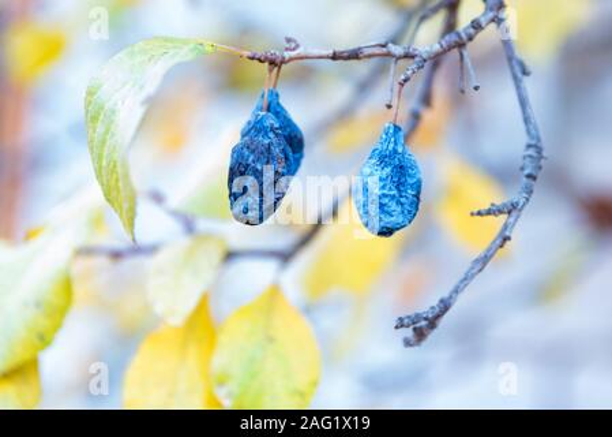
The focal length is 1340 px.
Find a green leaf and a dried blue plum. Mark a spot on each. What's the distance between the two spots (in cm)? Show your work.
Green leaf: at (128, 111), depth ≈ 29.8 cm
Dried blue plum: at (389, 185), depth ≈ 29.2 cm
Offset in the image plane ≈ 6.0 cm
Depth offset = 29.8 - 29.2 = 0.6 cm
Straight-line distance = √(offset in the image plane² + depth offset²) = √(6.0² + 0.6²) = 6.0 cm
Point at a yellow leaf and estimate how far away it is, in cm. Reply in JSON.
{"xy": [266, 357], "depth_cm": 36.9}
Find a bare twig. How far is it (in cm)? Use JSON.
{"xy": [469, 68], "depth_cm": 29.7}
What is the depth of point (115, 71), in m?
0.302
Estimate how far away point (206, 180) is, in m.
0.402
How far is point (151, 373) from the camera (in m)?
0.382
